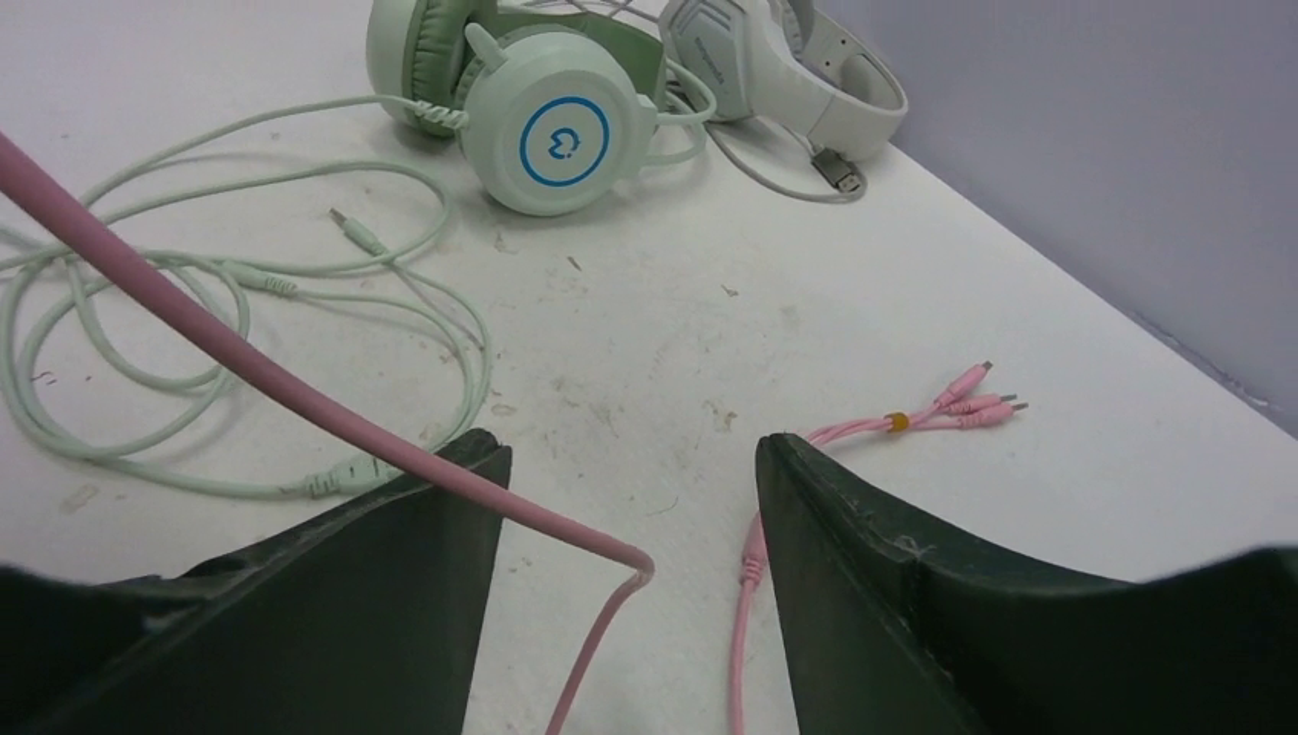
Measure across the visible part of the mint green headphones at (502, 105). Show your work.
True size ≈ 16.2 cm
Edges: (375, 89), (658, 126)
Size in pixels = √((658 - 375)² + (126 - 89)²) = 285 px
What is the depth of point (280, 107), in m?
0.407
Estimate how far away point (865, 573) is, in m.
0.084
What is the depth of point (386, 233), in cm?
35.7
